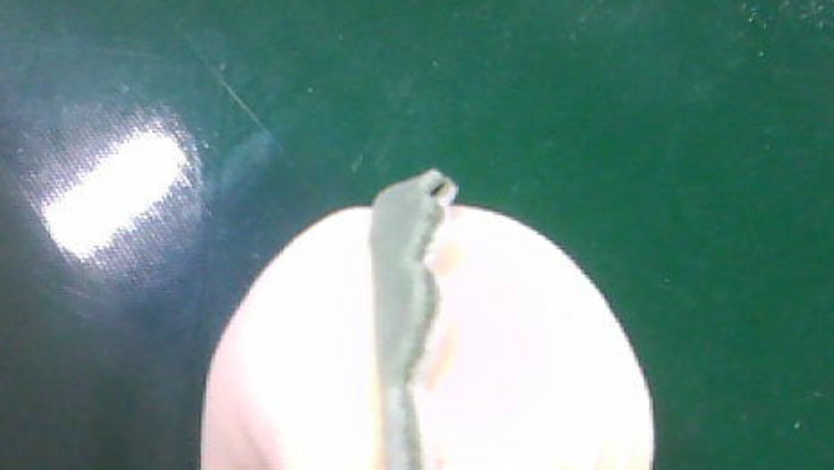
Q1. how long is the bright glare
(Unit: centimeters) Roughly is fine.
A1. 3 cm

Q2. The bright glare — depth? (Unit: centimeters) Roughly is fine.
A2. 19 cm

